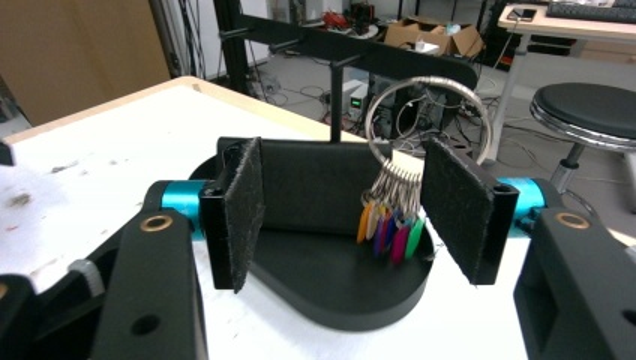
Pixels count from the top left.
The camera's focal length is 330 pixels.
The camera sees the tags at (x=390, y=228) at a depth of 0.306 metres.
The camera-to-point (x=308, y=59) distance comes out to 2.774 metres.
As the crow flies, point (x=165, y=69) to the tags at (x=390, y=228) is 1.976 metres.
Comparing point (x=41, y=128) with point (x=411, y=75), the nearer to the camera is point (x=411, y=75).
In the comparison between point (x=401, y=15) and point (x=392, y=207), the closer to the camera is point (x=392, y=207).
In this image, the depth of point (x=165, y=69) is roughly 1.893 metres.
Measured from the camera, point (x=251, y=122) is 0.563 metres away.
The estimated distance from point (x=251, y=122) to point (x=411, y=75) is 0.367 metres.
